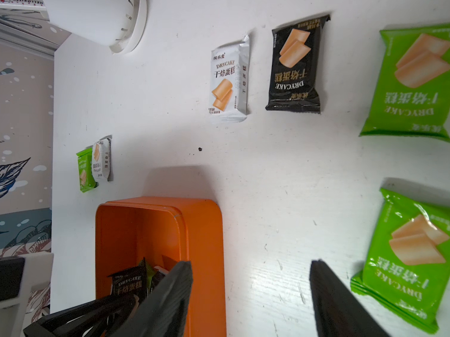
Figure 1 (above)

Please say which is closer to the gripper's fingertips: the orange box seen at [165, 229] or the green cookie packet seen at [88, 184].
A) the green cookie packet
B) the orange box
B) the orange box

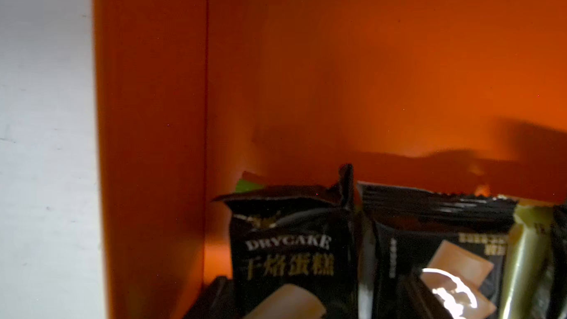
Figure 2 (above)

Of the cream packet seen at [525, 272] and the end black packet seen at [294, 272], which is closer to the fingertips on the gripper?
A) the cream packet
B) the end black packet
B) the end black packet

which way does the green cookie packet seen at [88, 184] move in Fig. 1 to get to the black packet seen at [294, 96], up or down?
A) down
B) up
B) up

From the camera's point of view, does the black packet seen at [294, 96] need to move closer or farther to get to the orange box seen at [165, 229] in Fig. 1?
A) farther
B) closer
A) farther

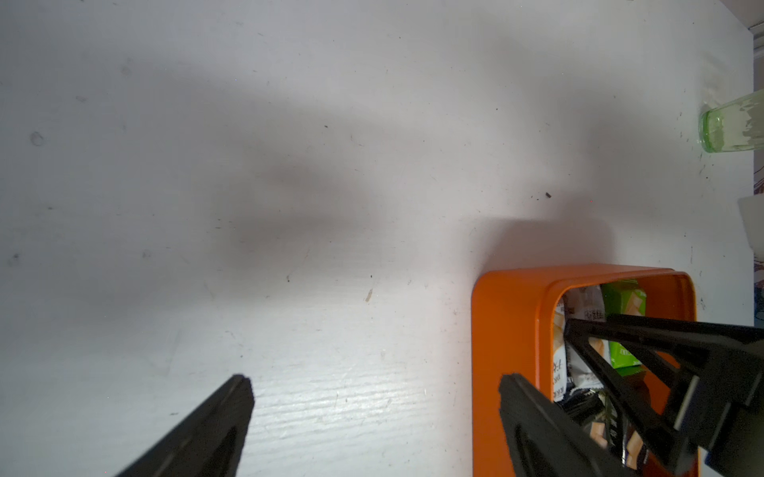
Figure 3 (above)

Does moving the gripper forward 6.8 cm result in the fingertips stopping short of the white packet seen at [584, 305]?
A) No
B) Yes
B) Yes

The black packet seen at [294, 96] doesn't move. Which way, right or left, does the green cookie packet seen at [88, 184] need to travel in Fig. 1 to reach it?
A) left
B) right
B) right

